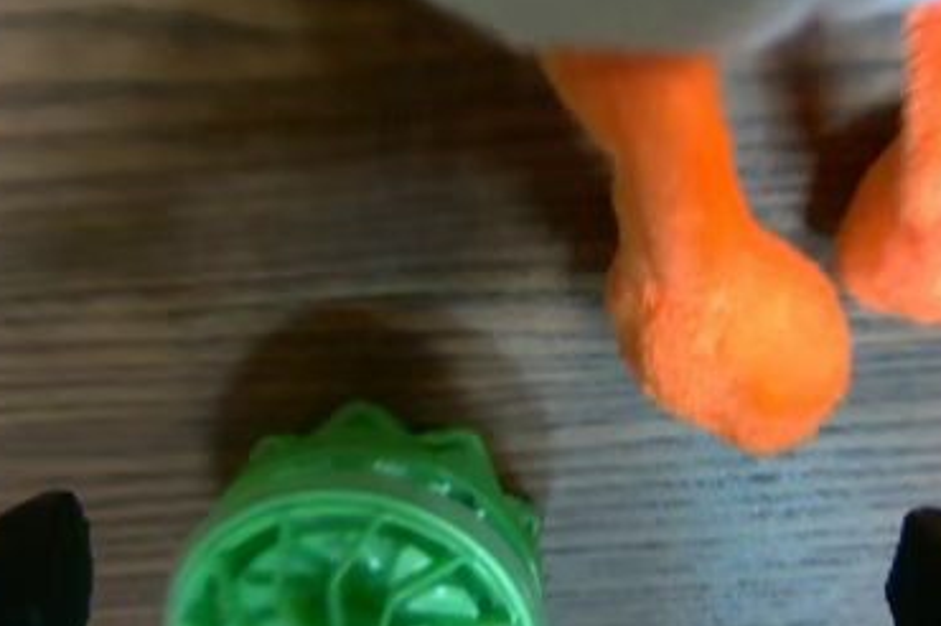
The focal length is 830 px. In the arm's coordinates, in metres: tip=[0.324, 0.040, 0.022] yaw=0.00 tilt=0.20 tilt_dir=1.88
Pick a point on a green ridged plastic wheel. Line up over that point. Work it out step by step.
Green ridged plastic wheel: pixel (359, 586)
Where the gripper would land: (504, 416)
Error right in the image ≈ -0.016 m
Error up in the image ≈ -0.011 m
Image right, in the arm's axes = (cos(yaw), sin(yaw)) = (cos(0.00), sin(0.00)) = (1.000, 0.000)
Image up, in the arm's axes = (-sin(yaw), cos(yaw)) = (0.000, 1.000)
Move = error right · image right + error up · image up = -0.016 · (1.000, 0.000) + (-0.011) · (0.000, 1.000) = (-0.016, -0.011) m
Target = tip + move = (0.324, 0.040) + (-0.016, -0.011) = (0.308, 0.029) m
Length of the move = √((-0.016)² + (-0.011)²) = 0.019 m
Lined up to begin with (within 0.02 m)? 0.019 < 0.02, so yes
